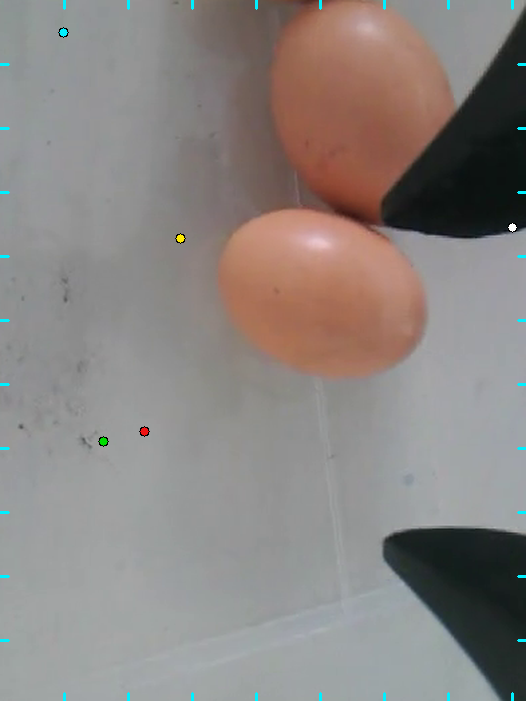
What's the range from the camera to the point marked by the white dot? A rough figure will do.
Looks like 5 inches.
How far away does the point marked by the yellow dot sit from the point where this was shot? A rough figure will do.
That's 8 inches.
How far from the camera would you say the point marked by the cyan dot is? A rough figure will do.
I'd say 7 inches.
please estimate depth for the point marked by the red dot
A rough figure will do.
Roughly 8 inches.
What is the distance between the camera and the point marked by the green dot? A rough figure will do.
I'd say 8 inches.
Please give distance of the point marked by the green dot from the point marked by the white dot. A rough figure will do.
About 5 inches apart.
